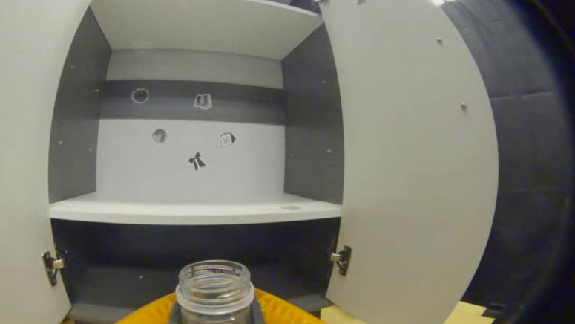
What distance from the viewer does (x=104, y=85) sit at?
450mm

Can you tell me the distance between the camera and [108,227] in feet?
1.421

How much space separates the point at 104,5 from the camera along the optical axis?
271mm

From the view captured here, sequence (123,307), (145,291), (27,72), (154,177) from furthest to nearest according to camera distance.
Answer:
(154,177) → (145,291) → (123,307) → (27,72)

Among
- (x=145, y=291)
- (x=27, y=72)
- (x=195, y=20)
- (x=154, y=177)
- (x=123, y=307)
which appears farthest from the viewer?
(x=154, y=177)

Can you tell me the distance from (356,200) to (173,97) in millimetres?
505

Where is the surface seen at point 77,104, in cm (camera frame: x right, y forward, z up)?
(-38.7, 30.8, 13.7)

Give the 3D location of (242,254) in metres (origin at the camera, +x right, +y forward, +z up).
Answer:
(-0.112, 0.598, -0.288)

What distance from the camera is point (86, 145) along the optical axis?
0.376m

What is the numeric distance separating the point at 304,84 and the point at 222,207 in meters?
0.390

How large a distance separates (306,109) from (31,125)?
547mm

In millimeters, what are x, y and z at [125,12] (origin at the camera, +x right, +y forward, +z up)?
(-305, 320, 378)

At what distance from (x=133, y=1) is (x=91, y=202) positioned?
1.524 ft

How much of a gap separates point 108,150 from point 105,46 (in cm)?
31.9

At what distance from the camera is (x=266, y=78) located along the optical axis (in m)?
0.662

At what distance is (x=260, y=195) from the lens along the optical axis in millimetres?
649

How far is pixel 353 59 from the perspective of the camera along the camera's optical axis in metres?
0.384

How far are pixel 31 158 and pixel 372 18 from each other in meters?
0.559

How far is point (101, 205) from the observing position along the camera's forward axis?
294 mm

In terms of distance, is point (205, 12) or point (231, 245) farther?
point (231, 245)

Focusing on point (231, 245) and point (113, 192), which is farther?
point (231, 245)

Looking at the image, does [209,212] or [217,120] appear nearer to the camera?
[209,212]

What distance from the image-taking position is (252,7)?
40.0 cm
